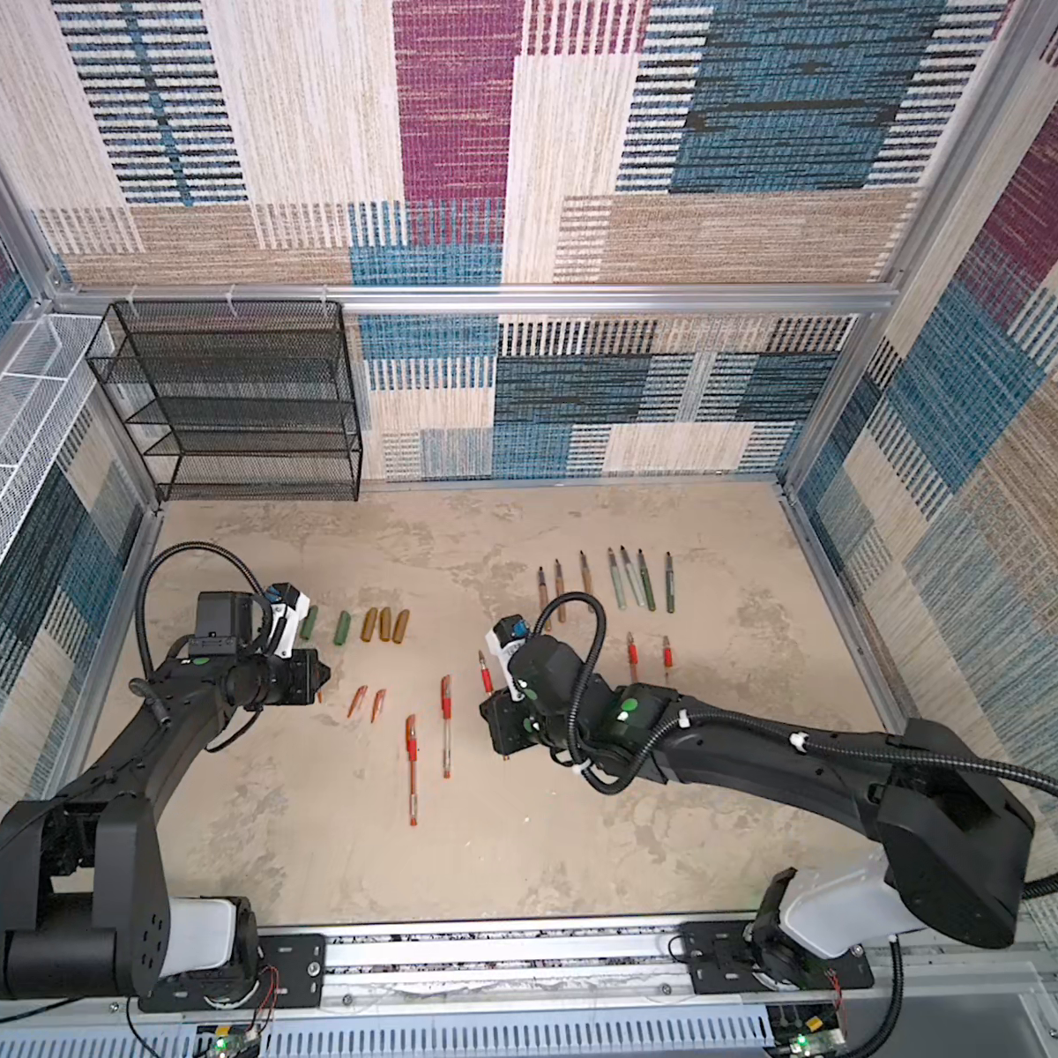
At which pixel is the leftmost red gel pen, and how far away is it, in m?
(413, 745), 0.910 m
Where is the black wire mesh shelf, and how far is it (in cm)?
(225, 400), 111.2 cm
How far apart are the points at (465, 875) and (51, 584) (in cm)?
70.0
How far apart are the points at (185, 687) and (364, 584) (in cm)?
49.7
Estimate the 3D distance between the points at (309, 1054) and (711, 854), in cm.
51.6
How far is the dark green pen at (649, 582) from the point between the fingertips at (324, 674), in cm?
53.6
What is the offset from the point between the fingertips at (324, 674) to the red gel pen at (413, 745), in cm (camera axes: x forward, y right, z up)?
1.3, 11.7, -10.0
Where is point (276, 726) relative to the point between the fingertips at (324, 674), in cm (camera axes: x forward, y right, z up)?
4.5, -7.6, -8.3
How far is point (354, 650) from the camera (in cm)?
102.0
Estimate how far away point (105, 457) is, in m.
1.127
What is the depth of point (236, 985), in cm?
68.8
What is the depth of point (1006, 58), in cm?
74.0
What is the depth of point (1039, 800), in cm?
75.5
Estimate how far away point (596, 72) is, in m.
0.755
